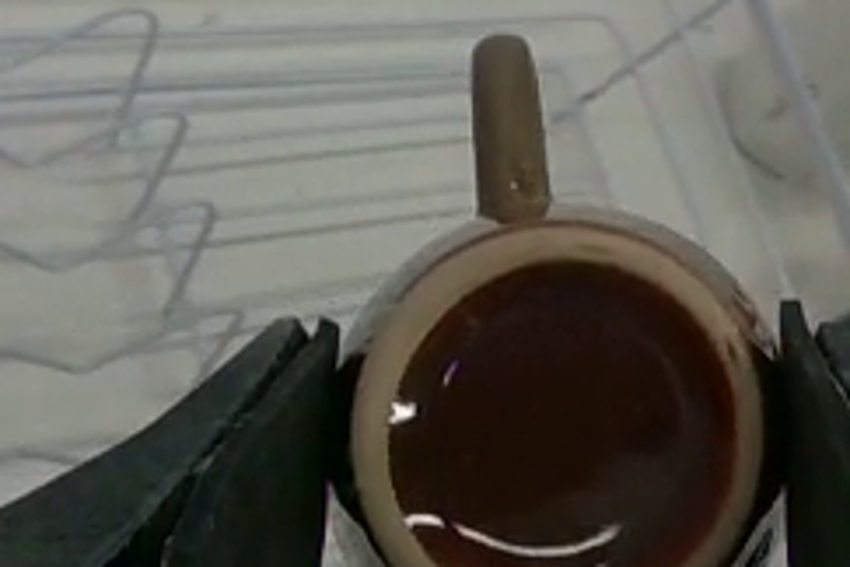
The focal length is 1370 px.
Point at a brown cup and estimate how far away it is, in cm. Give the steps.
Position in the image: (554, 498)
Opposite edges: (350, 347), (761, 380)
Apparent span = √((761 - 350)² + (380 - 347)²) = 412 px
Actual span ≈ 4.1 cm
Distance from the camera = focal length × actual span / apparent span = 1370 × 4.1 / 412 = 13.6 cm
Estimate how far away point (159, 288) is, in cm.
45.4
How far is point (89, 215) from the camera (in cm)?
45.1
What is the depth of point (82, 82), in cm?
47.0
